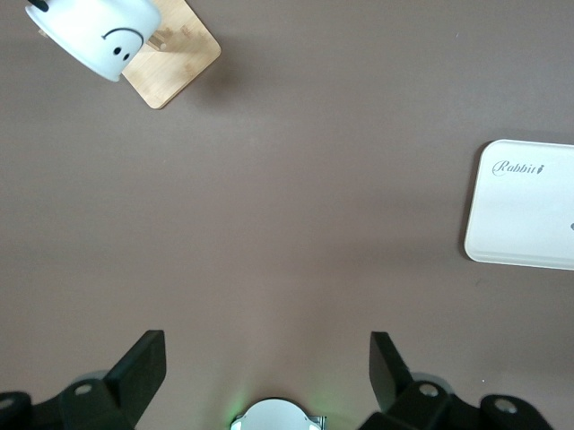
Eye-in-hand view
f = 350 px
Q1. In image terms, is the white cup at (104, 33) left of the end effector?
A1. yep

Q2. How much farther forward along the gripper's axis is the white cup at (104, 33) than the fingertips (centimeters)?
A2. about 18.3 centimeters

